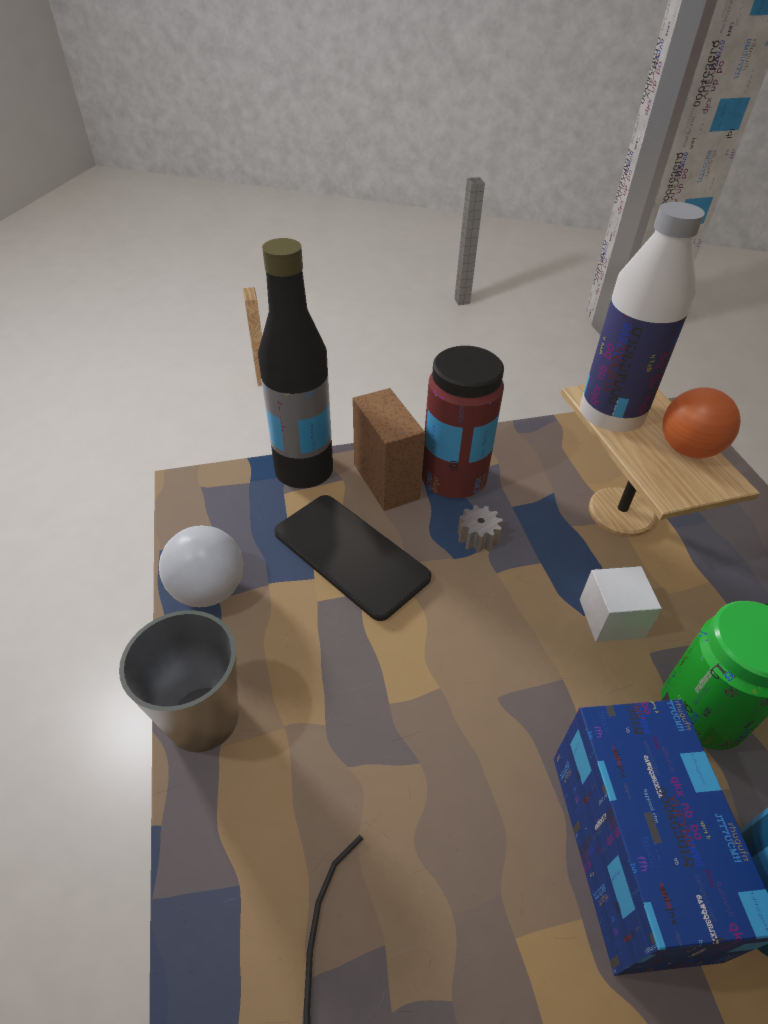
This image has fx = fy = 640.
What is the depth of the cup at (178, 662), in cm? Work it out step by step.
Physical size ≈ 9.4 cm
Opposite edges: (143, 627), (237, 720)
Size in pixels = √((237 - 143)² + (720 - 627)²) = 132 px
Distance from the camera = focal length × physical size / size in pixels = 640 × 9.4 / 132 = 45.6 cm
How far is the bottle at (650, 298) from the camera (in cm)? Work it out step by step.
Physical size ≈ 17.9 cm
Opposite edges: (600, 427), (688, 203)
Size in pixels = √((688 - 600)² + (427 - 203)²) = 241 px
Distance from the camera = focal length × physical size / size in pixels = 640 × 17.9 / 241 = 47.5 cm
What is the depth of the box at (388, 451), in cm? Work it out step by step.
Physical size ≈ 11.5 cm
Opposite edges: (388, 388), (388, 509)
Size in pixels = 509 - 388 = 121 px
Distance from the camera = focal length × physical size / size in pixels = 640 × 11.5 / 121 = 60.8 cm
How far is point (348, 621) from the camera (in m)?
0.53
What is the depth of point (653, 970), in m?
0.37
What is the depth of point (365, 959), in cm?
37.3
